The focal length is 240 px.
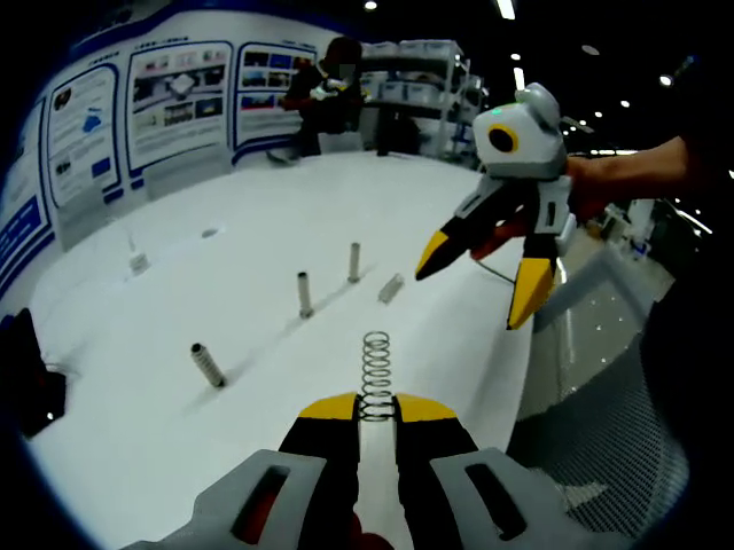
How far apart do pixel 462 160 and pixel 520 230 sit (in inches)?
135.09

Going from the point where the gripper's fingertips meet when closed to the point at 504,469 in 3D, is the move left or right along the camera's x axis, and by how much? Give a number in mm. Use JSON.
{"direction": "right", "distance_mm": 33}

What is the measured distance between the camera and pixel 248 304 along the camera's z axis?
0.937ft

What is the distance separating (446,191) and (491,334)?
686 millimetres

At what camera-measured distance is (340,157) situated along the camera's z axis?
4.097ft

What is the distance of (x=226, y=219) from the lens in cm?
48.4

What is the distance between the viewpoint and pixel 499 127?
5.55 inches

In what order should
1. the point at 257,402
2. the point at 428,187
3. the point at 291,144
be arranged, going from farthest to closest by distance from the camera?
the point at 291,144
the point at 428,187
the point at 257,402

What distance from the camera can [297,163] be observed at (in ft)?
3.305

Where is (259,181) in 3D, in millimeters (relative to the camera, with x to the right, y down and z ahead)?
(-399, -358, 759)

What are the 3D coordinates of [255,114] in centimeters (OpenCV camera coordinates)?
(-108.3, -156.6, 169.4)

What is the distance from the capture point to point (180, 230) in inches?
17.04

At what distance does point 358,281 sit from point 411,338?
11.9 cm

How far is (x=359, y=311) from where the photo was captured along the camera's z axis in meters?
0.298

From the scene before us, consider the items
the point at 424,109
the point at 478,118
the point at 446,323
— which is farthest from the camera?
the point at 424,109

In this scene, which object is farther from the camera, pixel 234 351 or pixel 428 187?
pixel 428 187

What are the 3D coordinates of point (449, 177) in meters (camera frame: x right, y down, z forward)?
(0.390, -0.521, 1.097)

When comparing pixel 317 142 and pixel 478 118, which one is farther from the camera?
pixel 317 142

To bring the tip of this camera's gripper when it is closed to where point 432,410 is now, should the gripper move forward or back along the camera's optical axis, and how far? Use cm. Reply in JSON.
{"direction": "back", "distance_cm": 3.1}

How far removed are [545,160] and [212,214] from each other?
65.4 centimetres

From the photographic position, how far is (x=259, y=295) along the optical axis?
302 mm

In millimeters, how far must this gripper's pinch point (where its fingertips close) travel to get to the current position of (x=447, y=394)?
133

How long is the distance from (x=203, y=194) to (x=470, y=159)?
11.548 feet

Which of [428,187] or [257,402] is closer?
[257,402]

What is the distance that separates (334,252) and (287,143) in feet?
8.015

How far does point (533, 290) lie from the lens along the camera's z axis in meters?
0.125

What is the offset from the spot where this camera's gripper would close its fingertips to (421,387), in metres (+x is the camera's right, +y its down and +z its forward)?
(0.046, 0.046, 0.104)
